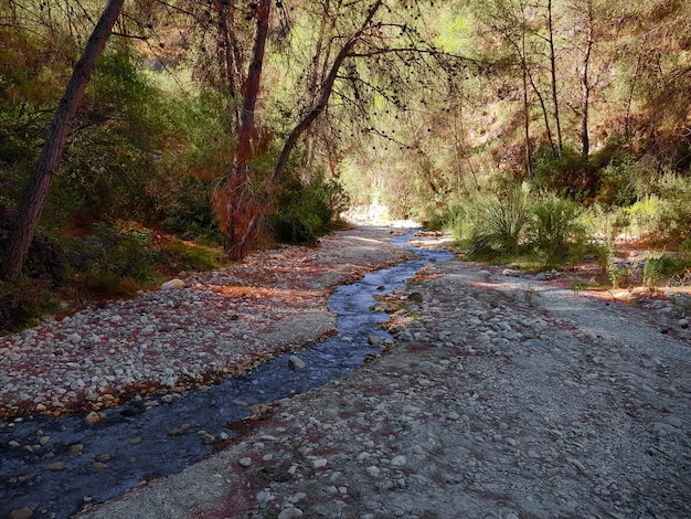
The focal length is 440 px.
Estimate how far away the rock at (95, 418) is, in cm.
371.7
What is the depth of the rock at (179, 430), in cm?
362.7
